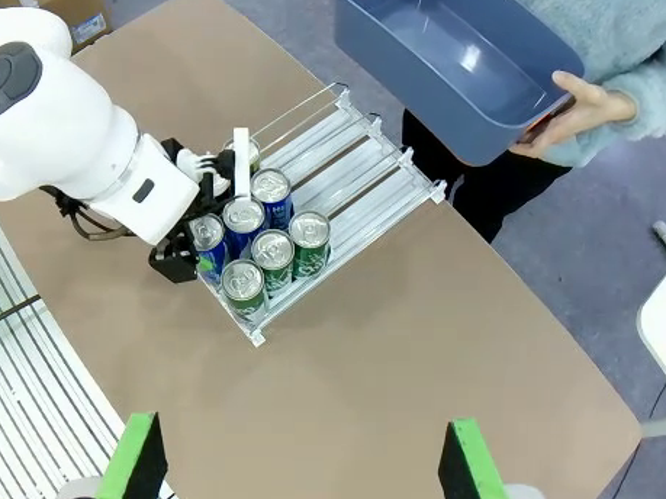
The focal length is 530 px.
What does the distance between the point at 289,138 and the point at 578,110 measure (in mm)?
464

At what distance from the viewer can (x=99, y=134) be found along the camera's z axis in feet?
1.176

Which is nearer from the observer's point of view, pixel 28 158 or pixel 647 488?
pixel 28 158

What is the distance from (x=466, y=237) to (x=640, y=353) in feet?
4.513

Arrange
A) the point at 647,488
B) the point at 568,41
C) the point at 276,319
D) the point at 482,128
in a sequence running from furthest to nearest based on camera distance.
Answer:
the point at 647,488 > the point at 276,319 > the point at 568,41 > the point at 482,128

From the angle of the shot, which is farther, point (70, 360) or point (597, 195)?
point (597, 195)

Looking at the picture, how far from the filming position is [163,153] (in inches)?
17.33

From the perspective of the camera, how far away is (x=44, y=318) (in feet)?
2.753

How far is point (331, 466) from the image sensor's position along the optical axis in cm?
66.5

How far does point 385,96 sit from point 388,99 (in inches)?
0.70

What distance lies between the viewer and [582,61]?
0.621 m

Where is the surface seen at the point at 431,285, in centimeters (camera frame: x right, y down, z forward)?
(14.8, 5.2, 76.9)

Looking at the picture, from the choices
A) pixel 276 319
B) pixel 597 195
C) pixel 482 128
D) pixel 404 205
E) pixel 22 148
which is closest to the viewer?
pixel 22 148

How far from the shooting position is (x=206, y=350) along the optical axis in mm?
713

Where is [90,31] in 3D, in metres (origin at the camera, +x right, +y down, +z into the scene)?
(-1.007, -0.949, 1.922)

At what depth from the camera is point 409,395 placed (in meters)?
0.708

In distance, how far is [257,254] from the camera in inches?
24.48

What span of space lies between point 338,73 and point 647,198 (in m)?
1.401

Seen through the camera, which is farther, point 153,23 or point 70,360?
point 153,23

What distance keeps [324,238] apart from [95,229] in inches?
15.33

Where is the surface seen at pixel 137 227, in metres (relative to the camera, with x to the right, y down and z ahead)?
(-0.164, -0.020, 0.417)

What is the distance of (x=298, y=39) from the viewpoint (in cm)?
205.3

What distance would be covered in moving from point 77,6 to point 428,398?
197.2cm
